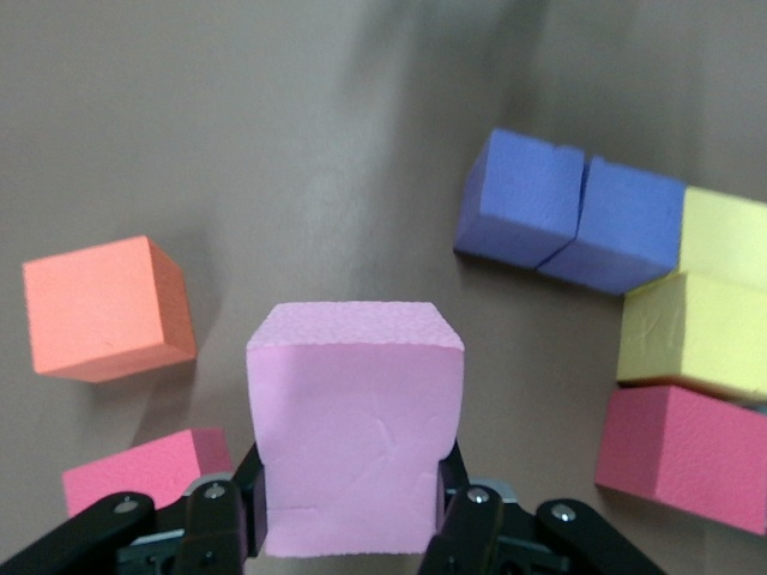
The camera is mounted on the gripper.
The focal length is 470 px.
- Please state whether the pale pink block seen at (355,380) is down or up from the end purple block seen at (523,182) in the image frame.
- down
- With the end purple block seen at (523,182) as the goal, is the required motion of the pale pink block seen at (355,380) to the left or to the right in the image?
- right
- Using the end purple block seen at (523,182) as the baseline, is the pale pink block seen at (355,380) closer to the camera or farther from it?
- closer
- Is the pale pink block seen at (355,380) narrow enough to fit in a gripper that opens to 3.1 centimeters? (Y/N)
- N
